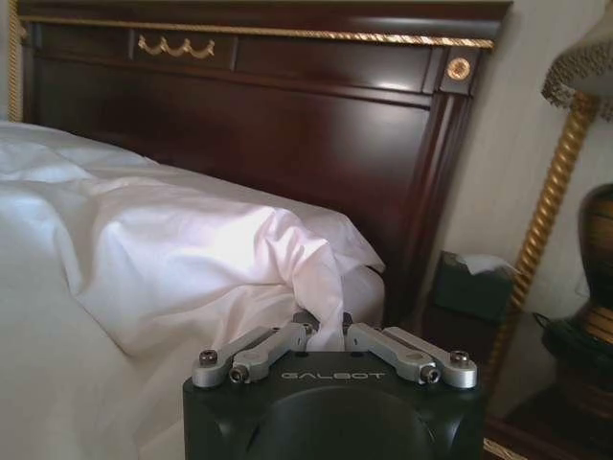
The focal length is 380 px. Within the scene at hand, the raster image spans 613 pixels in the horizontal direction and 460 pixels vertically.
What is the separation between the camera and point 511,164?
85.2 centimetres

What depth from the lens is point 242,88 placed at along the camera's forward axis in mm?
1136

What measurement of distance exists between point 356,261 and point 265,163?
1.540ft

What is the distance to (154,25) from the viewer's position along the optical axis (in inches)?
49.22

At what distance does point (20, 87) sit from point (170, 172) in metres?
1.266

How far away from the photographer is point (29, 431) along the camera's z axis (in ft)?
0.986

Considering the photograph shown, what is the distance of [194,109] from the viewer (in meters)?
1.239

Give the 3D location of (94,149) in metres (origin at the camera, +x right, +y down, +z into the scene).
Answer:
(-0.677, -0.274, 1.214)

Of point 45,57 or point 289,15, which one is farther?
point 45,57

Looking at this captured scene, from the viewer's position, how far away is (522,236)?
0.862 metres

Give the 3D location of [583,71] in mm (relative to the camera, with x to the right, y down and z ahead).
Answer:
(382, -220, 505)

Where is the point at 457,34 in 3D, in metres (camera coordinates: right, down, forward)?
(0.336, -0.429, 0.805)

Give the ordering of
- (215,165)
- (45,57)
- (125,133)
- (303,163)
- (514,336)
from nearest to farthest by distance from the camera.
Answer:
(514,336)
(303,163)
(215,165)
(125,133)
(45,57)

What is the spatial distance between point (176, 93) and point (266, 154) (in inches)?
16.71

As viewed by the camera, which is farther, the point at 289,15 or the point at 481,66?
the point at 289,15

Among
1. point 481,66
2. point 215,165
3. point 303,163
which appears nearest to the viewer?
point 481,66

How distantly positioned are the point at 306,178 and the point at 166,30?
717 mm

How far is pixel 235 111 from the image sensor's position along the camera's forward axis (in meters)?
1.161

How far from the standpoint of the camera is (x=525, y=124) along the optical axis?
0.829 metres

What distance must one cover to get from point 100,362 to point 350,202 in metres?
0.744

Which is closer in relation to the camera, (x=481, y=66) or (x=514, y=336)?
(x=514, y=336)

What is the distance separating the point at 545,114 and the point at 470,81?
177 millimetres

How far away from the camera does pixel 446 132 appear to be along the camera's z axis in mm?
853
